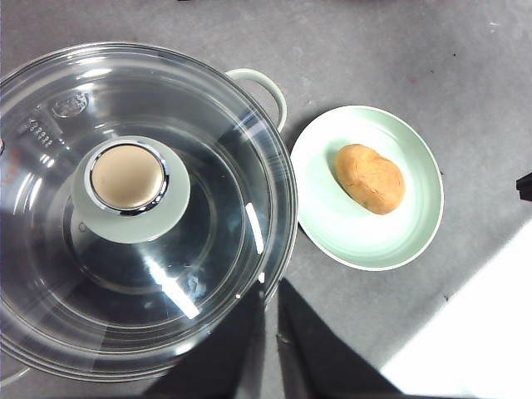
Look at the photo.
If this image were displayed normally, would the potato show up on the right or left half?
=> Right.
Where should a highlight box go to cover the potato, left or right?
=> Right.
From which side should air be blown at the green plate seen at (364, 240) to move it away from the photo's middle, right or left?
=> Left.
